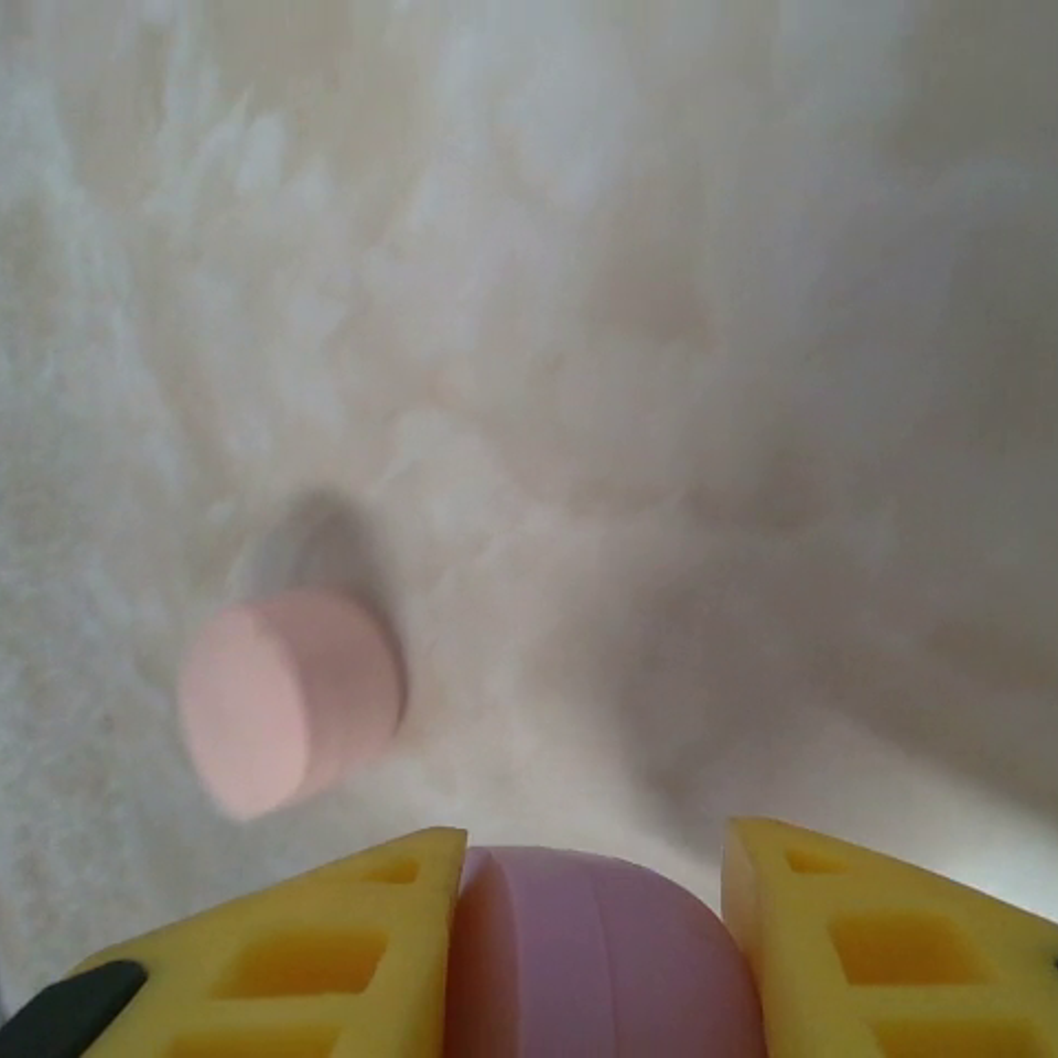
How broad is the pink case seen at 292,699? The real-world width of the pink case seen at 292,699 is close to 3.8 cm.
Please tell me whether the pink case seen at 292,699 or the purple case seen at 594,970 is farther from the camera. In this photo, of the pink case seen at 292,699 and the purple case seen at 594,970, the more distant one is the pink case.
